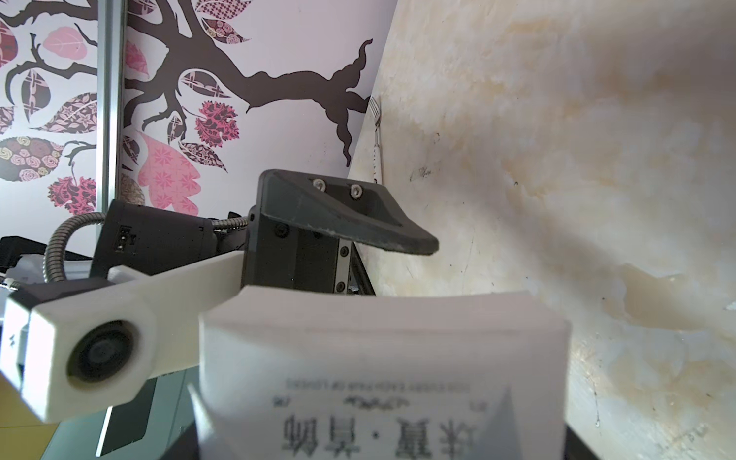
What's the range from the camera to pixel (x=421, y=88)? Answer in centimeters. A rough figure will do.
about 44 centimeters
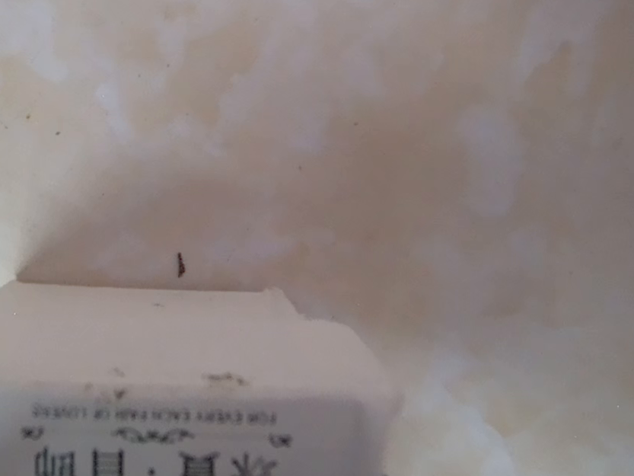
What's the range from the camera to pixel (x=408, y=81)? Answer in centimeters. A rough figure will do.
about 14 centimeters
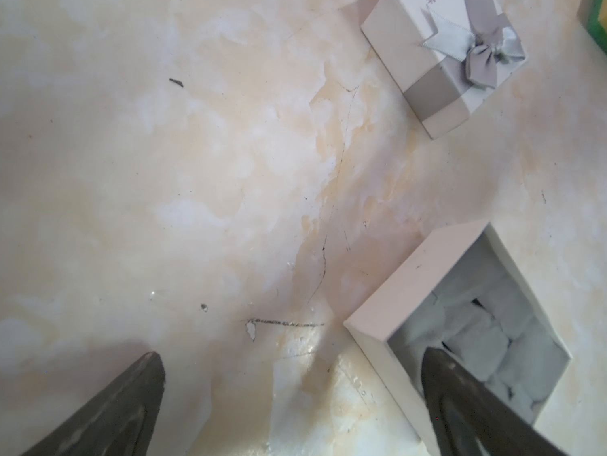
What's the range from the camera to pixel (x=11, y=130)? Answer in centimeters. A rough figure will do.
about 9 centimeters
